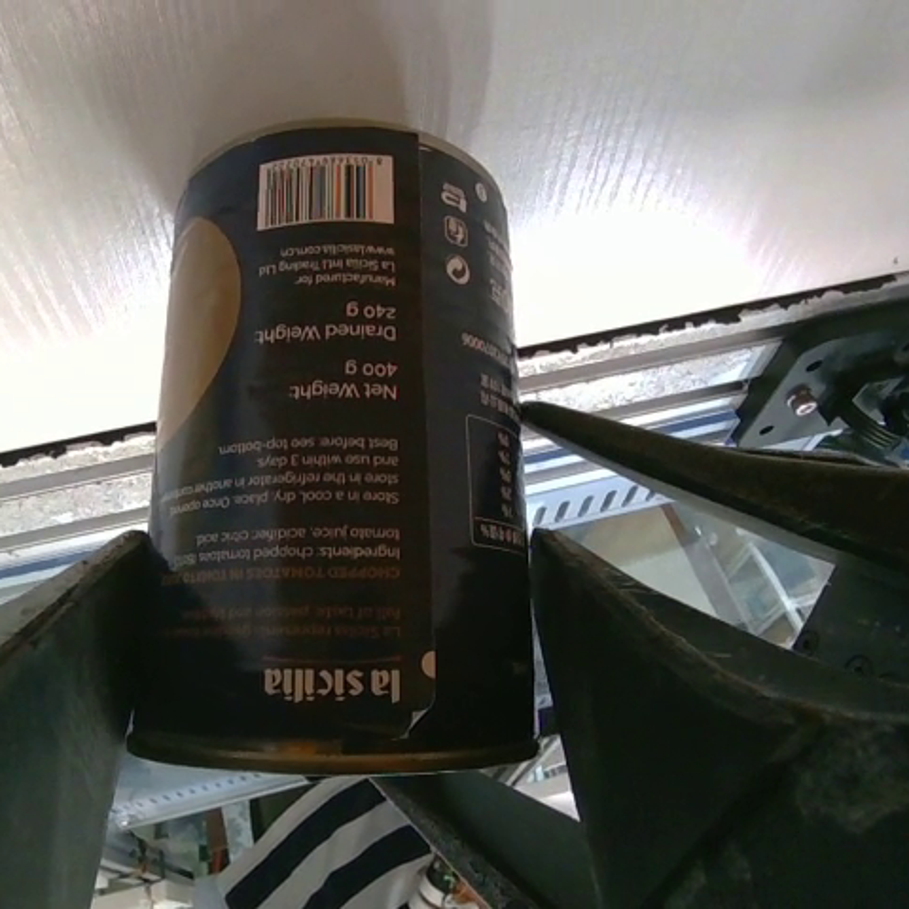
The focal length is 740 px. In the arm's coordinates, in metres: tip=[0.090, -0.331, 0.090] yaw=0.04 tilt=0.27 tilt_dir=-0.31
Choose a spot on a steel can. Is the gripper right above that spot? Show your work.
Steel can: pixel (339, 620)
Spot straight below the gripper: (266, 289)
Error right in the image ≈ -0.007 m, after correcting for the viewing angle (in raw pixels, the point is right of the landing spot)
Error up in the image ≈ 0.032 m, after correcting for the viewing angle (in raw pixels, the point is below the landing spot)
Image right, in the arm's axes = (cos(yaw), sin(yaw)) = (cos(0.04), sin(0.04)) = (0.999, 0.040)
Image up, in the arm's axes = (-sin(yaw), cos(yaw)) = (-0.040, 0.999)
Move = error right × image right + error up × image up = -0.007 × (0.999, 0.040) + 0.032 × (-0.040, 0.999) = (-0.008, 0.032) m
New position = tip + move = (0.090, -0.331) + (-0.008, 0.032) = (0.082, -0.299) m
Length of the move = √((-0.008)² + 0.032²) = 0.033 m
Lined up (within 0.02 m)? 0.033 ≥ 0.02, so no
